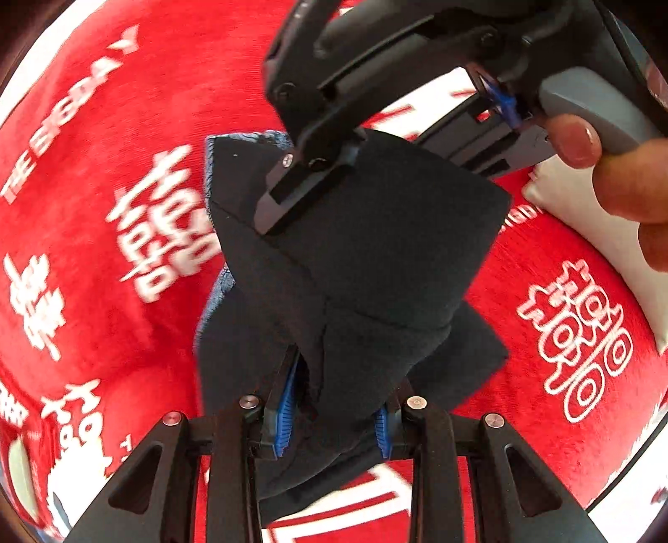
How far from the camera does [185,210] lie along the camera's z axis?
0.781 feet

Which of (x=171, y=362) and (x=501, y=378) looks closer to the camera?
(x=501, y=378)

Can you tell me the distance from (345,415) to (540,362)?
24.0cm

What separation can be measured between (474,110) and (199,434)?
144 mm

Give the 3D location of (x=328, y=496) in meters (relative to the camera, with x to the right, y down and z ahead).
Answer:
(-0.006, 0.203, 0.171)

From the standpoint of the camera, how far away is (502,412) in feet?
0.597

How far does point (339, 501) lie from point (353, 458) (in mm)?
60

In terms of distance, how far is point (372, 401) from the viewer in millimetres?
81

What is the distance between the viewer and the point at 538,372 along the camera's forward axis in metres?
0.191

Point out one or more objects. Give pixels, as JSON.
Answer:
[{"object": "red blanket", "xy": [124, 125]}, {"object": "dark pants", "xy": [375, 251]}]

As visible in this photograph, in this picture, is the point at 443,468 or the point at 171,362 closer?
the point at 443,468

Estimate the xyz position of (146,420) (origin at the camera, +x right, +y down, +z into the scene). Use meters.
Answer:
(-0.288, 0.221, 0.272)

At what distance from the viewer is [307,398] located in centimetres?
9.6

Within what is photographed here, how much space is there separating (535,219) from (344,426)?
412mm

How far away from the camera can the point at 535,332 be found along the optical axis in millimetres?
217

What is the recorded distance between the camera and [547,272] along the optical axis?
0.255 meters

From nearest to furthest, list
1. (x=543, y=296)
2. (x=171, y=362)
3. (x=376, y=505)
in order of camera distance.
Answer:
(x=376, y=505)
(x=543, y=296)
(x=171, y=362)

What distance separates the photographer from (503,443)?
0.052m
